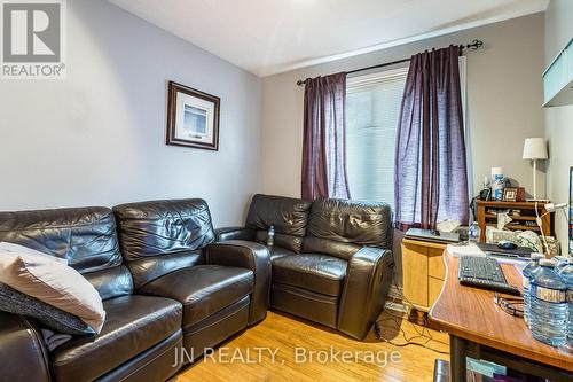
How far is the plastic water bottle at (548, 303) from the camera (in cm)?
78.5
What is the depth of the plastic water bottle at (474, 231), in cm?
214.3
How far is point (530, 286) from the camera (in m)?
0.880
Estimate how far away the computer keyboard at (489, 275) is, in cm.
122.6
